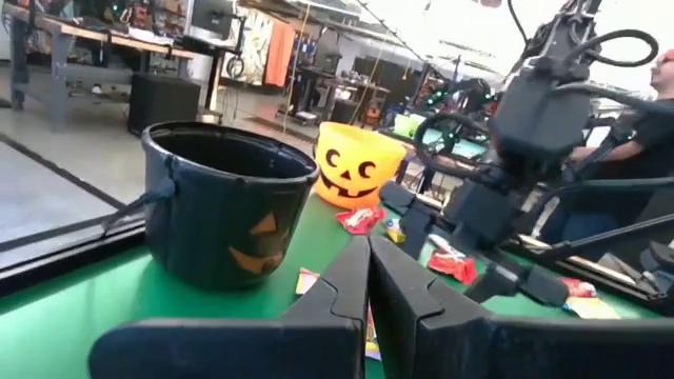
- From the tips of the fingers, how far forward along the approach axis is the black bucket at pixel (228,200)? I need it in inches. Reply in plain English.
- Along where the gripper points, the separation between its tips and the black bucket at pixel (228,200) is 6.5 in.
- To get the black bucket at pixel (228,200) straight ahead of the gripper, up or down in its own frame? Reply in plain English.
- For pointing at the black bucket at pixel (228,200), the required vertical shift in the end effector's frame is down.
